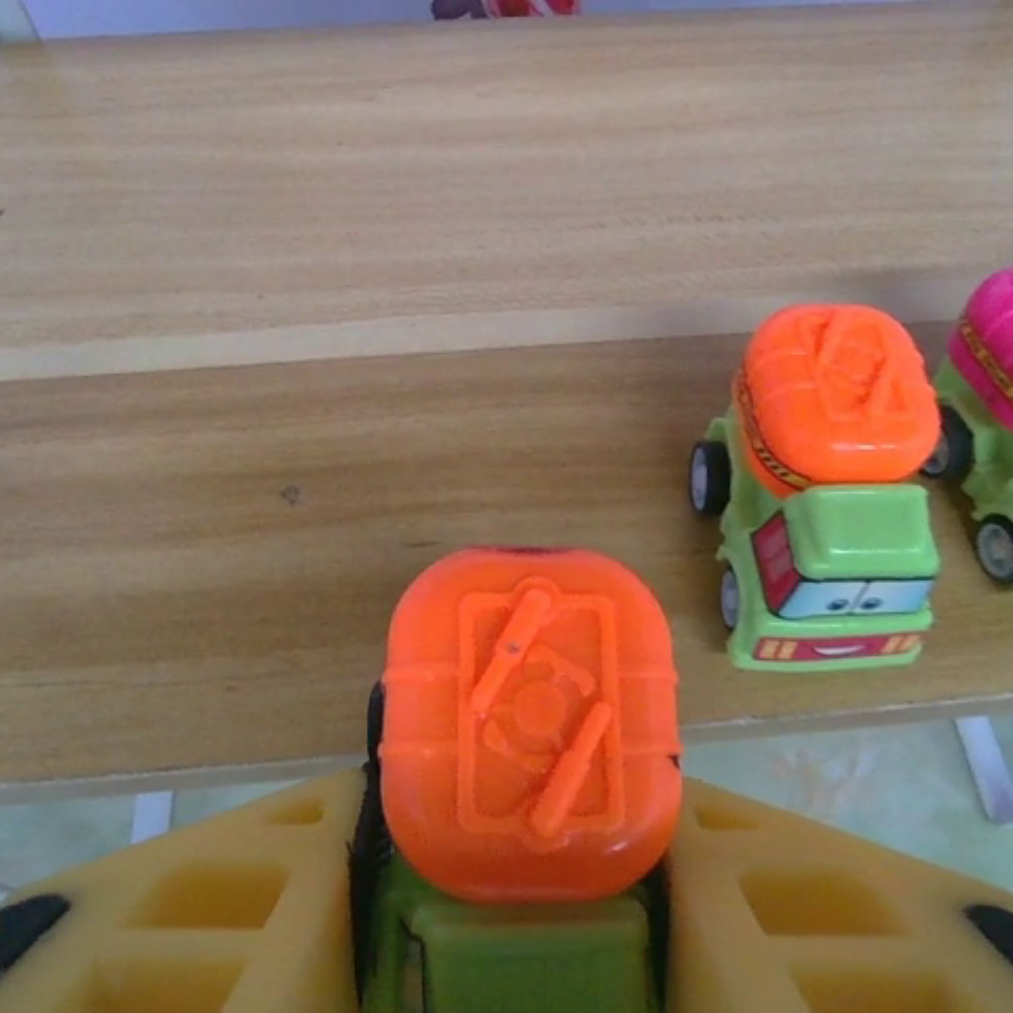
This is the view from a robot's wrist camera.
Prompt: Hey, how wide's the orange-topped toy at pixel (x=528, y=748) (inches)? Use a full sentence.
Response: For the orange-topped toy at pixel (x=528, y=748), the width is 1.0 inches.

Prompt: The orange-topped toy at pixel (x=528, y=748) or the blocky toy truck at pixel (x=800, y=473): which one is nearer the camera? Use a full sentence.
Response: The orange-topped toy at pixel (x=528, y=748) and the blocky toy truck at pixel (x=800, y=473) differ in depth, and the closer of them is the orange-topped toy.

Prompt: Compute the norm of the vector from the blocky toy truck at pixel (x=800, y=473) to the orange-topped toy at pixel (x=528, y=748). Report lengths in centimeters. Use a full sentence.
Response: The real-world distance between the blocky toy truck at pixel (x=800, y=473) and the orange-topped toy at pixel (x=528, y=748) is approximately 6.5 centimeters.

